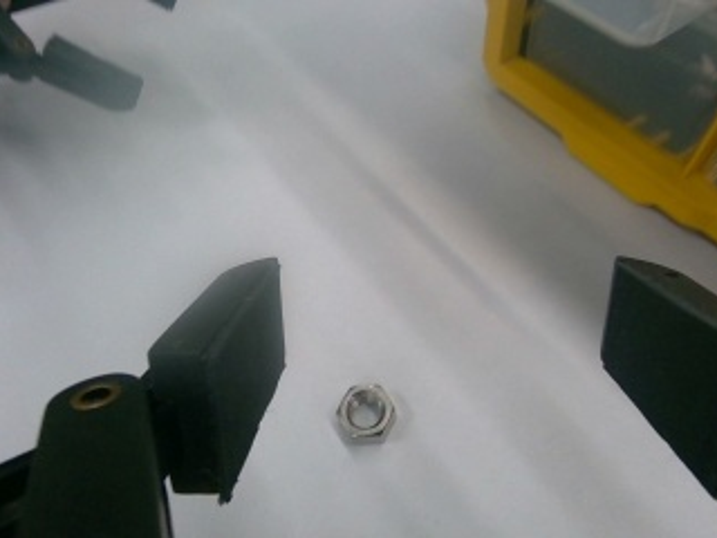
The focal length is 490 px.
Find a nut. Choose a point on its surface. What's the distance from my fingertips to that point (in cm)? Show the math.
Where the fingertips would meet: pixel (436, 297), depth ≈ 11.2 cm
Nut: pixel (368, 411), depth ≈ 20.2 cm
Ahead = object depth - fingertip depth = 20.2 - 11.2 = 9.0 cm
Right of the fingertips ≈ -2.1 cm
Down from the fingertips ≈ 5.3 cm
Total distance = √(ahead² + right² + down²) = √(9.0² + (-2.1)² + 5.3²) = 10.7 cm
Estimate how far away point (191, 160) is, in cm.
28.7
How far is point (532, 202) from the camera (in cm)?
26.0
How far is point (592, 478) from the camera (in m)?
0.185
